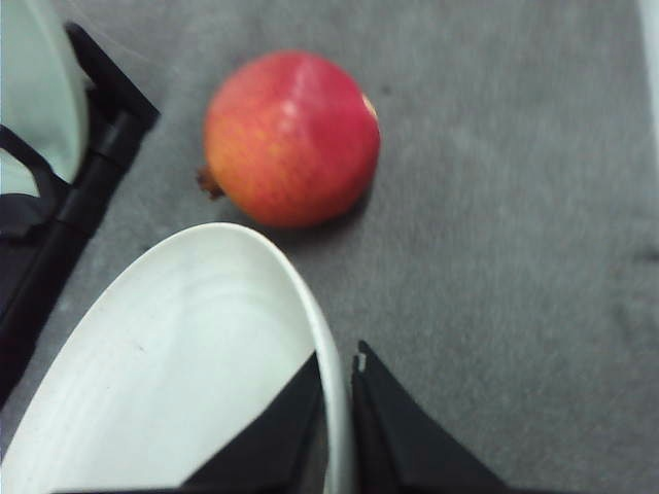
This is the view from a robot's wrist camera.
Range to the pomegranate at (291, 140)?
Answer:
Roughly 18.8 cm.
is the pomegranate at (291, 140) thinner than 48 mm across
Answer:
nope
